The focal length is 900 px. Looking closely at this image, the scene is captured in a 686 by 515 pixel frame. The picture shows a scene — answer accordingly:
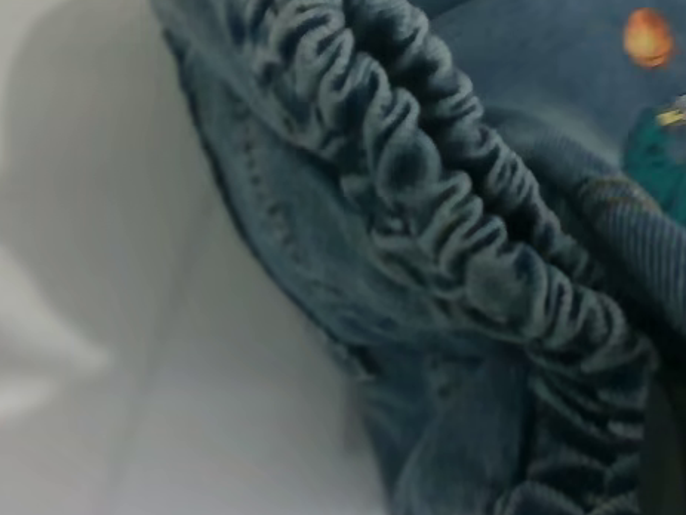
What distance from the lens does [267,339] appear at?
33.3 centimetres

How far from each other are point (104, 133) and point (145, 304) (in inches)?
2.38

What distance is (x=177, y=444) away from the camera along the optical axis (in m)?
0.313

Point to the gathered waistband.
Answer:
(420, 204)

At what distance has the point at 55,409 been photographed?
299mm

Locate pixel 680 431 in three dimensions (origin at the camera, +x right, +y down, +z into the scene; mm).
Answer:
(39, 20, 104)

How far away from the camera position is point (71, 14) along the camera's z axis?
323 millimetres

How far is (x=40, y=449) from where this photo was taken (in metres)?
0.296

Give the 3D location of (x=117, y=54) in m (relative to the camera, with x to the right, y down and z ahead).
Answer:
(-0.079, -0.072, 0.326)

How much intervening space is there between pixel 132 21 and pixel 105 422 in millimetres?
141

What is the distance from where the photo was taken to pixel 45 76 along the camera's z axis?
315mm

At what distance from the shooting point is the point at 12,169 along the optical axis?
0.305 metres

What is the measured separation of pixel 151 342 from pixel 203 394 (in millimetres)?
25

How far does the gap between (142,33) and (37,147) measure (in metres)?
0.057

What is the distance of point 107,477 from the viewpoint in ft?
0.993
